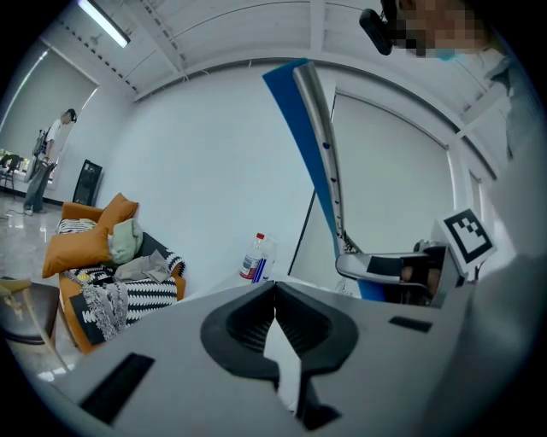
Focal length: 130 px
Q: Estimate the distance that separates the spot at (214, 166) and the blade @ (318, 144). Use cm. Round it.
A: That's roughly 91 centimeters.
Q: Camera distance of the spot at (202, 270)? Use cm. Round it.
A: The spot at (202, 270) sits about 72 centimeters away.
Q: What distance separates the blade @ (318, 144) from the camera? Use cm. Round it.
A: About 6 centimeters.
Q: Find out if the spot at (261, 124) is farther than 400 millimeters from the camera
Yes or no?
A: yes
